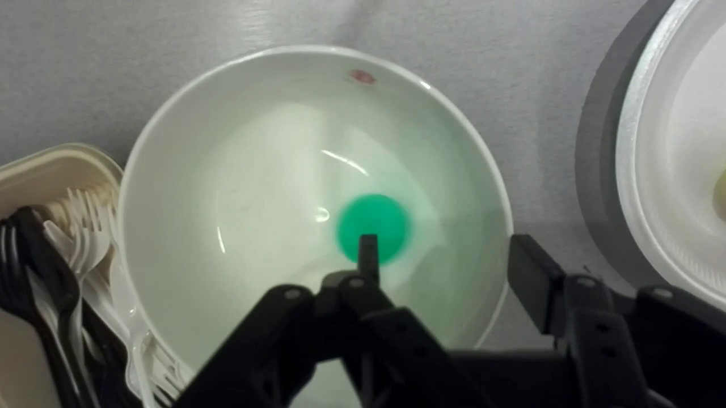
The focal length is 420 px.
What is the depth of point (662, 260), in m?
0.234
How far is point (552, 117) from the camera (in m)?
0.239
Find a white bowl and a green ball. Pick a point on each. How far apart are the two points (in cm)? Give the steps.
White bowl: at (308, 126), depth ≈ 23.0 cm
Green ball: at (374, 216), depth ≈ 24.8 cm
Difference in the image plane ≈ 6.2 cm
Depth difference = 24.8 − 23.0 = 1.8 cm
Total distance = √(difference in the image plane² + depth difference²) = √(6.2² + 1.8²) = 6.5 cm
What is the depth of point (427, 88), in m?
0.159
